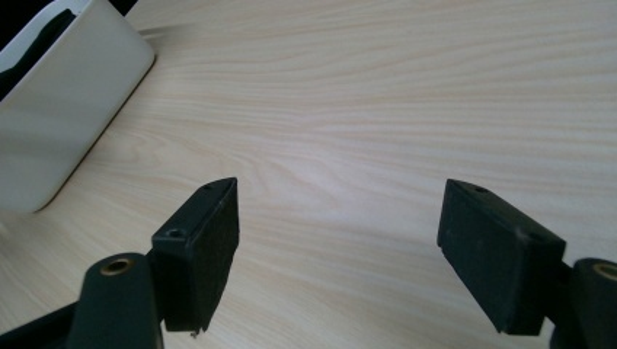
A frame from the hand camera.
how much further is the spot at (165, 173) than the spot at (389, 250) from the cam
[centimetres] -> 12.7 centimetres more distance.
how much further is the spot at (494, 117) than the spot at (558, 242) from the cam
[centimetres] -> 11.6 centimetres more distance.
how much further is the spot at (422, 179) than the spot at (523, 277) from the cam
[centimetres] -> 11.5 centimetres more distance.
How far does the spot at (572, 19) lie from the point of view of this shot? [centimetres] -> Its depth is about 18.8 centimetres.
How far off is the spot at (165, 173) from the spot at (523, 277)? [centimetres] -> Best guess: 29.3 centimetres.
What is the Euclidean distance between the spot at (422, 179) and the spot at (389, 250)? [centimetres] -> ~4.6 centimetres
